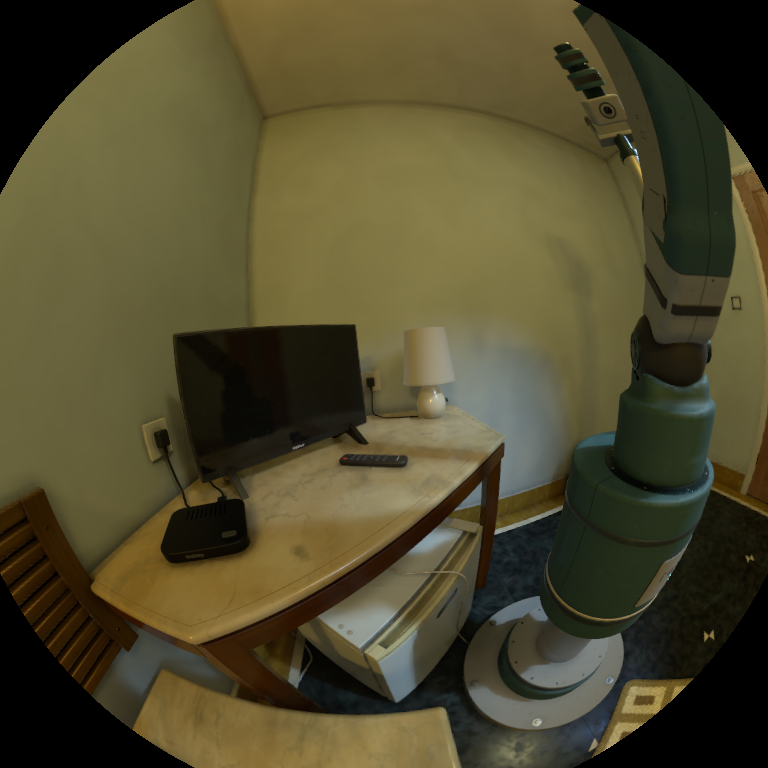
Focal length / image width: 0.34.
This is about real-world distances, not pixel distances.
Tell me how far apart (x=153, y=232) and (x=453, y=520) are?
1.142 meters

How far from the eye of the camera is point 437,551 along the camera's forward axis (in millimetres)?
550

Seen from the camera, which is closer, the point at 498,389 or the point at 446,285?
the point at 446,285

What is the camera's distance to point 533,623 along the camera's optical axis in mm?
443

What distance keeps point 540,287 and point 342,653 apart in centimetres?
166.1

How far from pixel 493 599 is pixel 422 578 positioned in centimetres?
59.6

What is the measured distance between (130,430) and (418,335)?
34.98 inches

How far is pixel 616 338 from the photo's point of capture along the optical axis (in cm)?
119.7

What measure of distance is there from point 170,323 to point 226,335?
22.0cm

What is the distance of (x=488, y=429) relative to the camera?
2.483 feet

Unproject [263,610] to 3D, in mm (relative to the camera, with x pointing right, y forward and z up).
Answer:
(-142, 197, -267)

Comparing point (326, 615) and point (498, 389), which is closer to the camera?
point (326, 615)

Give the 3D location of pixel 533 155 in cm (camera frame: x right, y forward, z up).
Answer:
(98.8, 101.6, 151.1)

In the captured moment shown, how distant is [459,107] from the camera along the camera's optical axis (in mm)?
930

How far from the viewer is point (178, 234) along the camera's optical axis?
0.490 meters

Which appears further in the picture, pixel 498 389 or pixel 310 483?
pixel 498 389

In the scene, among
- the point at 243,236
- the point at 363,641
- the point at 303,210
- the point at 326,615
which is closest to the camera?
the point at 363,641

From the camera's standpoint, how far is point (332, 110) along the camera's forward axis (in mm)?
906

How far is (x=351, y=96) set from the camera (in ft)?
2.746

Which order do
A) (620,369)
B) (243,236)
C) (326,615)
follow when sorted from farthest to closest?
(620,369) → (243,236) → (326,615)

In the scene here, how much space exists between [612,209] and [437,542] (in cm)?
245.0

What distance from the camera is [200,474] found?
1.441 ft

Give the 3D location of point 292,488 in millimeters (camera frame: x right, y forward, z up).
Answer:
(-202, 514, -231)
